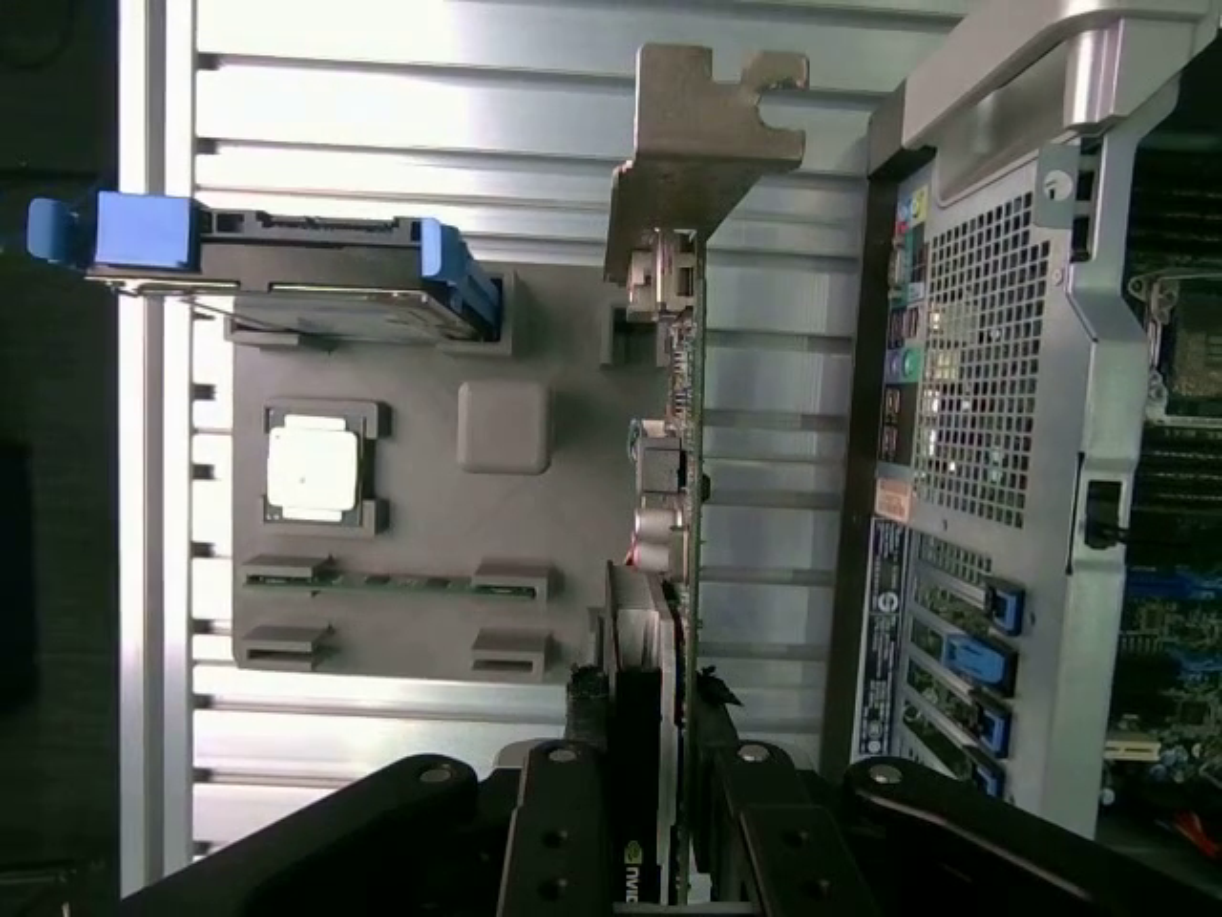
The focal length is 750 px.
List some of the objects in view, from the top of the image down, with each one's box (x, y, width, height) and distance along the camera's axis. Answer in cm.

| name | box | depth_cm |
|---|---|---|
| silver computer case | [869, 0, 349, 835] | 25.9 |
| grey component tray | [233, 267, 430, 415] | 35.2 |

